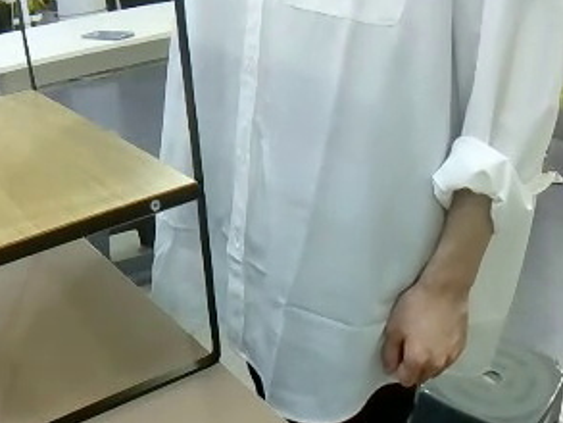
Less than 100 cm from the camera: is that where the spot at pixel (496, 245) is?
yep
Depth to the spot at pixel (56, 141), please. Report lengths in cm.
59.2 cm
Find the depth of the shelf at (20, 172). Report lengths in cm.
53.4 cm
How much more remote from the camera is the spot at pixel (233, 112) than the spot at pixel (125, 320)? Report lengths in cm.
11.0 cm
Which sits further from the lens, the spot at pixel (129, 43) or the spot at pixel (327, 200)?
the spot at pixel (129, 43)
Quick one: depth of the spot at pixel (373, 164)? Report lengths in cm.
63.3 cm
